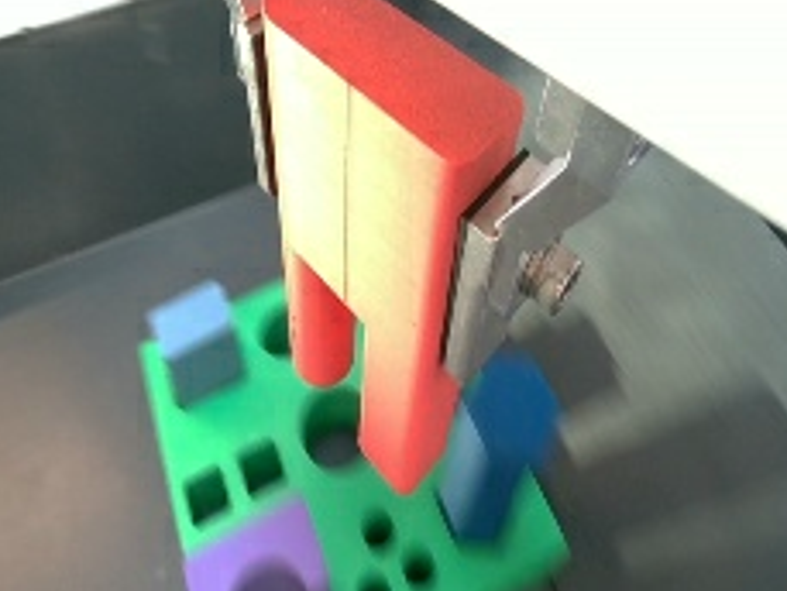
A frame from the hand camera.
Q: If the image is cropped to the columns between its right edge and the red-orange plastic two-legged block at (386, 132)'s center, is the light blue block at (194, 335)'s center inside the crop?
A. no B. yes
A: A. no
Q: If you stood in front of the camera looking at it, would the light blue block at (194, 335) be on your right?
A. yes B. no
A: A. yes
